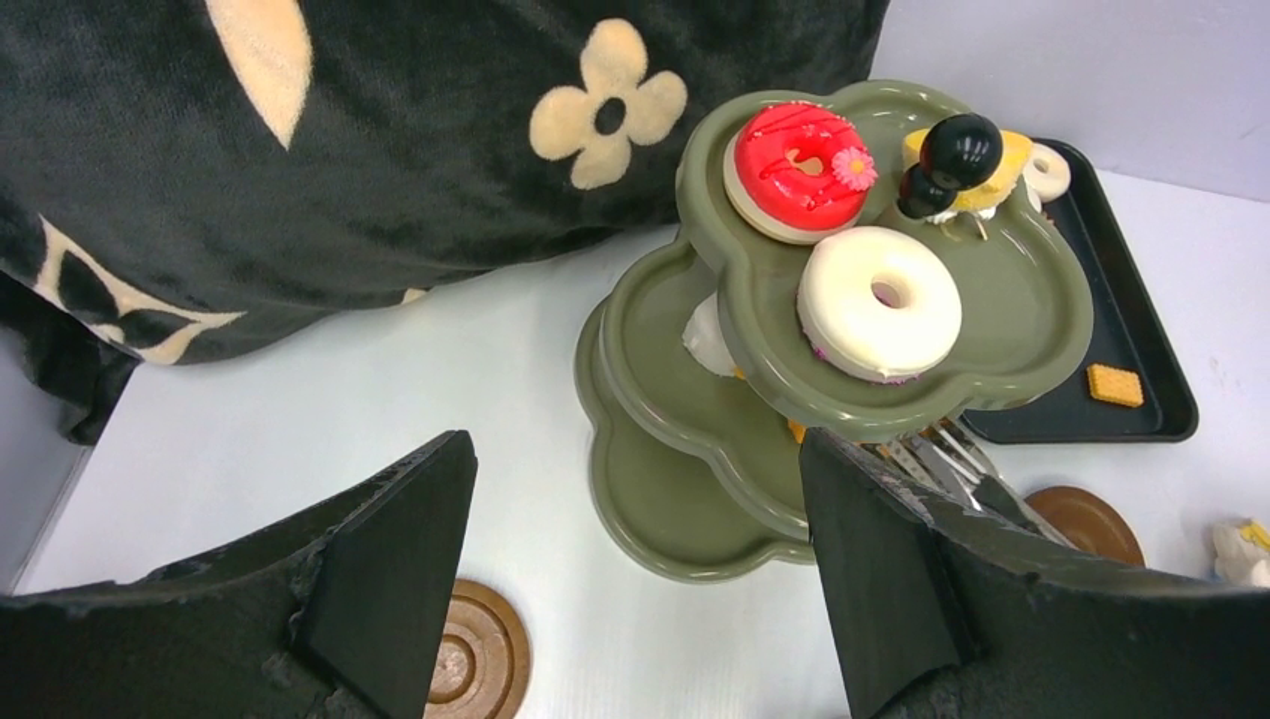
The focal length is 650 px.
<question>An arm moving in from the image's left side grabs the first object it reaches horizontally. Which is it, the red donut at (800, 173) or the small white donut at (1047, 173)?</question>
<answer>The red donut.</answer>
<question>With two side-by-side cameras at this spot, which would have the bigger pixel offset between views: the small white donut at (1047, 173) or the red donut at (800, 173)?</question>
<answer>The red donut.</answer>
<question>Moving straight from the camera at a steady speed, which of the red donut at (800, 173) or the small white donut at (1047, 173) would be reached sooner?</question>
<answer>The red donut.</answer>
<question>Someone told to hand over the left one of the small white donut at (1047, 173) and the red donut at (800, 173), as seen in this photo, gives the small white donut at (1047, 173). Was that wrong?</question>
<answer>Yes.</answer>
